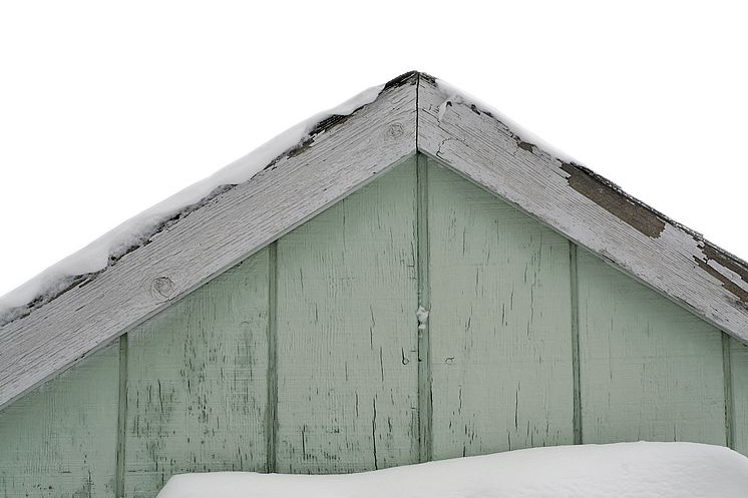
Q: Check whether the weathered wood board @ (349, 334) measures more than 26 centimetres from side to side. (Y/N)
A: N
Q: Check whether the vertical board seam @ (427, 307) measures more than 3 centimetres from side to side. (Y/N)
A: N
Q: Length of the vertical board seam @ (427, 307)? No need to be exact. Write numbers in words.
A: forty-one centimetres
Q: What's the range from the camera to the weathered wood board @ (349, 334)? No need to be exact. Write numbers in words.
A: one hundred fifty-four centimetres
Q: What distance is the vertical board seam @ (427, 307) from the camera at? No need to be exact. Write numbers in words.
A: one hundred fifty-five centimetres
